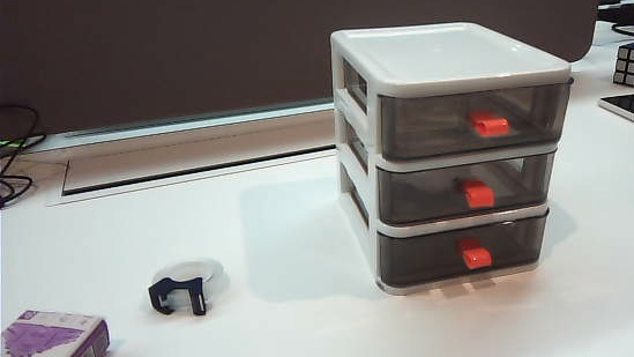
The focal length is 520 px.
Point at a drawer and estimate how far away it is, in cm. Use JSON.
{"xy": [437, 257], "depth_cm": 37.2}
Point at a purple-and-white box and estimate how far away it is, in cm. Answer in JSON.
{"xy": [52, 349], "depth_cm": 30.0}
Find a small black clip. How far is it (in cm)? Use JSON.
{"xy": [159, 290], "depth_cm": 36.5}
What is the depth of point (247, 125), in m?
0.681
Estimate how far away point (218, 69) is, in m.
0.655
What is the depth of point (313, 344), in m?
0.338
